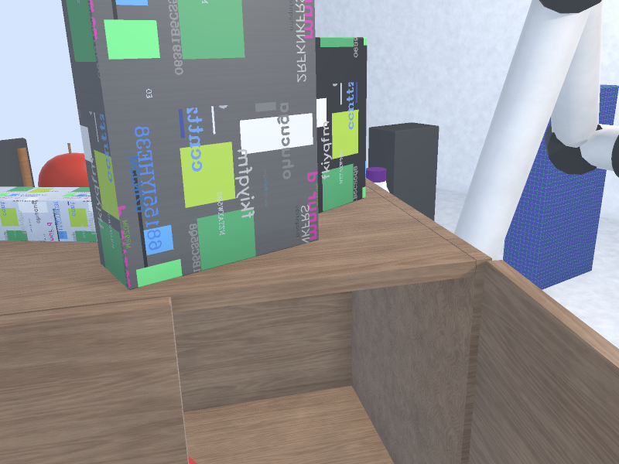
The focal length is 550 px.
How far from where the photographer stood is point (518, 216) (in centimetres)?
258.7

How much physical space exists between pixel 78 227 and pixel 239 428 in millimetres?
368

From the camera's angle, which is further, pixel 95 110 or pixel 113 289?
pixel 113 289

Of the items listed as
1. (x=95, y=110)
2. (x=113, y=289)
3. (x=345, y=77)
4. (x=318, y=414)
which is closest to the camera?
(x=95, y=110)

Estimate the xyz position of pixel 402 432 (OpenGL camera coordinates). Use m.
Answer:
(0.102, -0.220, -0.607)

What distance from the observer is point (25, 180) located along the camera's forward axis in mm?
1853

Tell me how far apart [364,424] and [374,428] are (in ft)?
0.051

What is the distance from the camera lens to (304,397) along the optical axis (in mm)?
773

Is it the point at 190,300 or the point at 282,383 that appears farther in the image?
the point at 282,383

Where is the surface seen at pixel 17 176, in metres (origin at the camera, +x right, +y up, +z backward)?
(-0.974, 0.184, -1.842)

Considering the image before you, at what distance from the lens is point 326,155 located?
533 mm

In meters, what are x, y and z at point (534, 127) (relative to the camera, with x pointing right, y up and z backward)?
(0.215, 0.100, -0.528)

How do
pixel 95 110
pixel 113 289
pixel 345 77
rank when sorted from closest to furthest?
1. pixel 95 110
2. pixel 113 289
3. pixel 345 77

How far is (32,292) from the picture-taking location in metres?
0.376

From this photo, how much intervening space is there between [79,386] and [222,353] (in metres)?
0.383

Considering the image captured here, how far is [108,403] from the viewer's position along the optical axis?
0.364 m

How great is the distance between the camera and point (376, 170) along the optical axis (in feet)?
2.545

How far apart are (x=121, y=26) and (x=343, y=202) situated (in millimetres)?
294

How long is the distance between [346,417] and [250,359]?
0.148 m

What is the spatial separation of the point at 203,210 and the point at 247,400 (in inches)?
17.48

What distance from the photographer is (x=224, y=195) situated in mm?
402

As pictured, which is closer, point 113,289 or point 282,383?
point 113,289

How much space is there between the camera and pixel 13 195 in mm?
487
